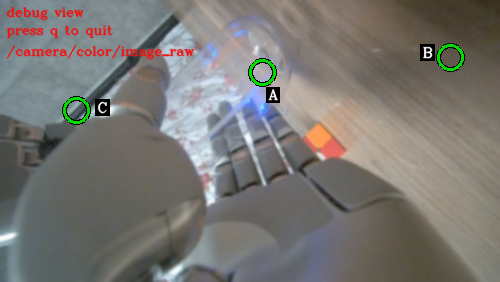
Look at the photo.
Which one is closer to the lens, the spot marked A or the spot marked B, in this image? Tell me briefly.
The spot marked B is nearer.
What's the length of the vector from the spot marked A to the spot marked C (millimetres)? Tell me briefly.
Straight line: 1077mm.
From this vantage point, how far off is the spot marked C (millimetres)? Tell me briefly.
It's about 823mm away.
